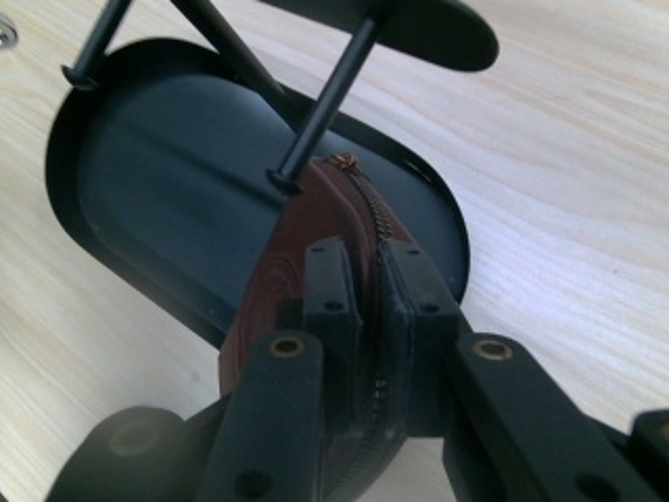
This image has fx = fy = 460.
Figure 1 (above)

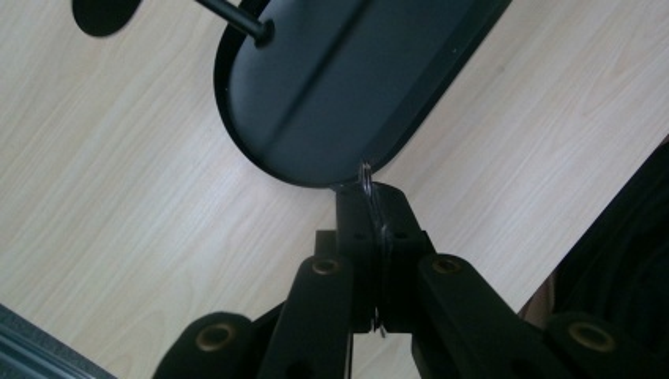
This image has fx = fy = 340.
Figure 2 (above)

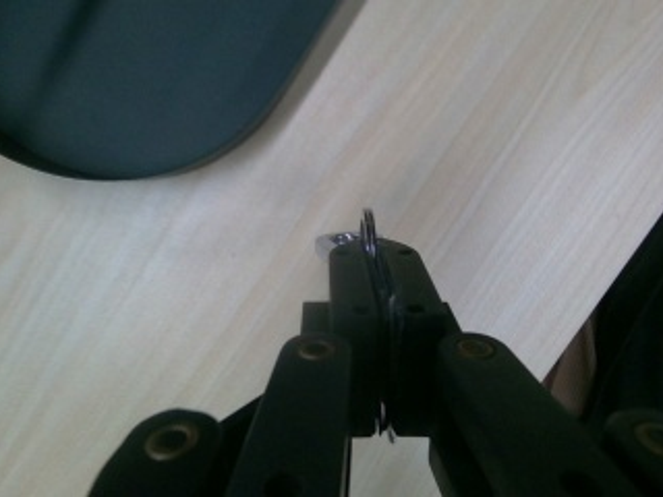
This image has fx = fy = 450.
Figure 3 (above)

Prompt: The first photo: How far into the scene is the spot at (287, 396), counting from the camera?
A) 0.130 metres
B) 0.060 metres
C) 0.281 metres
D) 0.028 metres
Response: B

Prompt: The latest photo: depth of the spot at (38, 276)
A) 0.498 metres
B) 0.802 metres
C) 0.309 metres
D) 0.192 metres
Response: D

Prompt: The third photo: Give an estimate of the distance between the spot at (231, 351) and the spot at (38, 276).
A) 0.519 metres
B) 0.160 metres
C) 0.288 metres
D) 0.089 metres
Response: D

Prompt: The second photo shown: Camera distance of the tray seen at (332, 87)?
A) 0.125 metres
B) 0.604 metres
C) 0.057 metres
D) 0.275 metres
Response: D

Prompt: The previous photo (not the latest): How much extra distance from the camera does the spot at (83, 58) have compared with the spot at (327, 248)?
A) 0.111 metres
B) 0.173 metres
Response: B

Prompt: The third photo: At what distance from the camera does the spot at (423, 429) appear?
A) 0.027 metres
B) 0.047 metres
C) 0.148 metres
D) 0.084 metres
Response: D

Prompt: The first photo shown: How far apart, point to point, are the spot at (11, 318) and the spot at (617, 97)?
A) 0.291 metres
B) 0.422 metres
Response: B

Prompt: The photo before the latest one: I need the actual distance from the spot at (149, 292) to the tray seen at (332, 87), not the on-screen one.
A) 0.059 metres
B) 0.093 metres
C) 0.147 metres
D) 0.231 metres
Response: D

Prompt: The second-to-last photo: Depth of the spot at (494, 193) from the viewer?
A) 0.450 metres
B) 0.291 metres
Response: B

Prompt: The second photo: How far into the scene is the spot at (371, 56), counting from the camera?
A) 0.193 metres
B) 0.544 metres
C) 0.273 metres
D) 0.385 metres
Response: C

